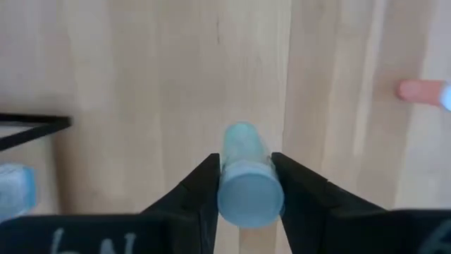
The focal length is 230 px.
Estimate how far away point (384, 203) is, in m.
0.28
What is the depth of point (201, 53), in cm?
24.5
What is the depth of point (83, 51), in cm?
25.0
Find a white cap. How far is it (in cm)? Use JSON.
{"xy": [251, 191], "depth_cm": 8.2}
